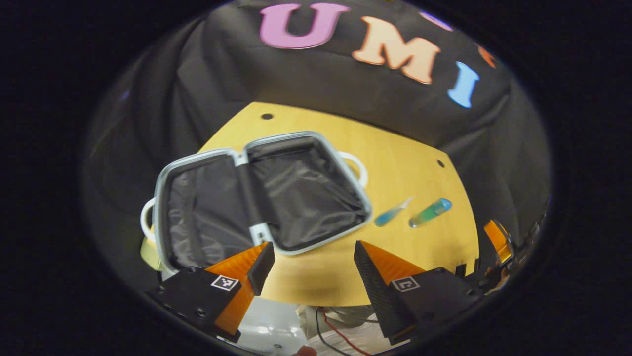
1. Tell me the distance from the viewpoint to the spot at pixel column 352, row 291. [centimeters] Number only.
26.9
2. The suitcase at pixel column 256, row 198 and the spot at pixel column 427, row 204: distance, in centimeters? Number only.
54.7
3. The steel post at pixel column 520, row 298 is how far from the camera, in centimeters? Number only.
Not in view.
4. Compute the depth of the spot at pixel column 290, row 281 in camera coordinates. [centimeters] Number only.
26.7
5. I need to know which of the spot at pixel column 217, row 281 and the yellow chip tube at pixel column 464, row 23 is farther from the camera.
Can't see any yellow chip tube.
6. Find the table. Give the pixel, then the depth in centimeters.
column 419, row 163, 59.8 cm
